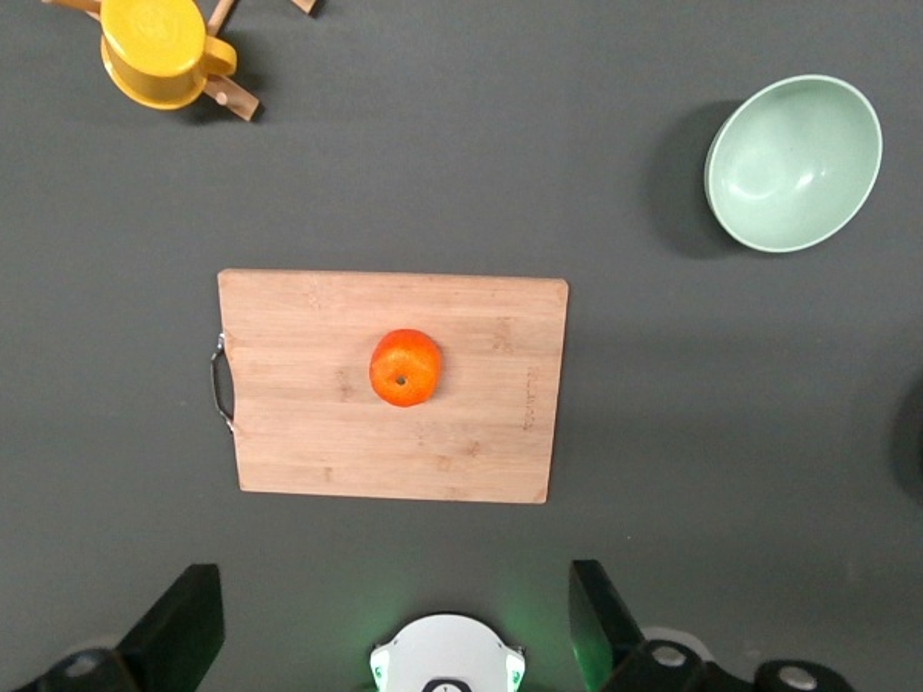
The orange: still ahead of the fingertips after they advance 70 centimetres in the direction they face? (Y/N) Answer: N.
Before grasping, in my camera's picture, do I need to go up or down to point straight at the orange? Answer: Up.
